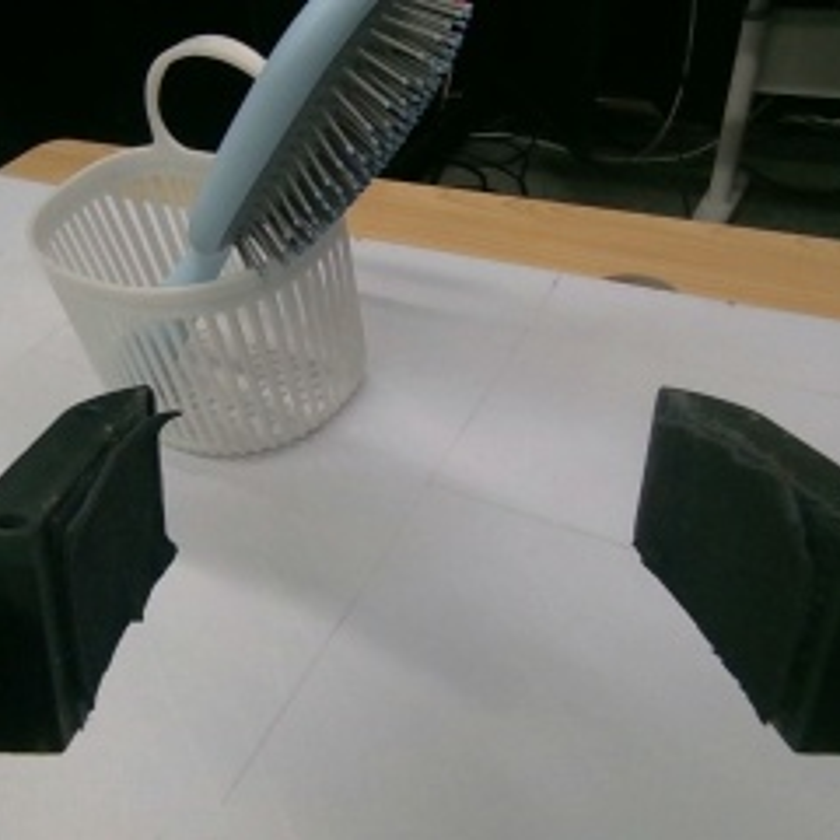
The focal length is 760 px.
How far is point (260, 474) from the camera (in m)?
0.319
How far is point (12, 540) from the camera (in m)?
0.069
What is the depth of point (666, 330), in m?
0.342
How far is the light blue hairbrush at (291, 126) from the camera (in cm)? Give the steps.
Real span ≈ 4.2 cm
Opposite edges: (246, 96), (369, 178)
Span in pixels = √((369 - 246)² + (178 - 96)²) = 148 px
Distance from the camera = focal length × real span / span in pixels = 760 × 4.2 / 148 = 21.6 cm
